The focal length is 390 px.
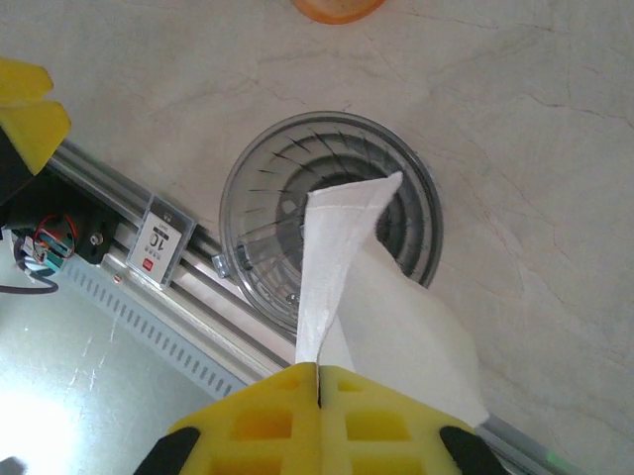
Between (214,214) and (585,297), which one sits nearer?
(585,297)

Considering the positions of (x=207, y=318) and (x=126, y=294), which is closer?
(x=207, y=318)

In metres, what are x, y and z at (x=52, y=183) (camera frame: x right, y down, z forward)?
(-0.292, -0.062, 0.434)

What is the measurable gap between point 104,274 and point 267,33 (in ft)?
1.052

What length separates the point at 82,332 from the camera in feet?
1.555

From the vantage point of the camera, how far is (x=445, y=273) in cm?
32.9

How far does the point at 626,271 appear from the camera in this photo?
0.941 feet

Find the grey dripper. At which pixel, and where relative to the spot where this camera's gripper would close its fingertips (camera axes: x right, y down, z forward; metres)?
[260, 189], offset (-0.028, -0.060, 0.102)

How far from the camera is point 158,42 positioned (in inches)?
15.14

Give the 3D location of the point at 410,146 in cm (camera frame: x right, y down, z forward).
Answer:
(8.2, -7.7, 32.5)

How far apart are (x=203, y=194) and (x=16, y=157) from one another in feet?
0.676

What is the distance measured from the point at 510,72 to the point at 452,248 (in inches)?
5.60

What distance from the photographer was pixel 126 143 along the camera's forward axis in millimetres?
414

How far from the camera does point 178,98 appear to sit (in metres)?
0.386

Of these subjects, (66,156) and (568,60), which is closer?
(568,60)

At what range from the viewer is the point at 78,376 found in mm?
486

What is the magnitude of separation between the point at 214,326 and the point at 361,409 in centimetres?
36.6

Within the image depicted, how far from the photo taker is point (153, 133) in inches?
15.82
